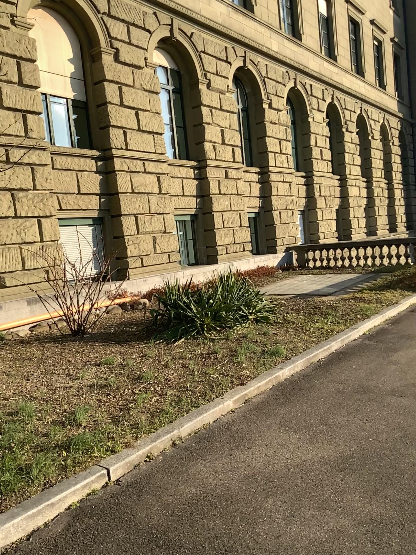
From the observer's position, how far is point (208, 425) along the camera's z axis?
12.6 ft

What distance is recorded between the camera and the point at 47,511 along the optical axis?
2717mm

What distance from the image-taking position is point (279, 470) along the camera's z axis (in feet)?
9.99

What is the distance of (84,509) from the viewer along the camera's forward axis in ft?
9.16

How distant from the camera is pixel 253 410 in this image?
4125mm

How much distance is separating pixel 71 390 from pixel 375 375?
10.1ft

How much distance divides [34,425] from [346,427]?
2479 mm

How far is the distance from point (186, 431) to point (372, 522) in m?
1.64

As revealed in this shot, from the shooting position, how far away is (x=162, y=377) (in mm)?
4789

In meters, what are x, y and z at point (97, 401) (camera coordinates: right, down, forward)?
(-1.01, 1.19, 4.23)

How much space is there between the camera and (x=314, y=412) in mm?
3967

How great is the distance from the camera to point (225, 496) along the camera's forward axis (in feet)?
9.22

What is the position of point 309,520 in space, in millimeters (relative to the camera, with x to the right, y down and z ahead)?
(564, 1365, 2525)

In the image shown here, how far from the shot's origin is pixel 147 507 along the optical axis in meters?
2.76

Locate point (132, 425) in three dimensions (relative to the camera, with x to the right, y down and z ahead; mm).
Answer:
(-609, 1247, 3740)
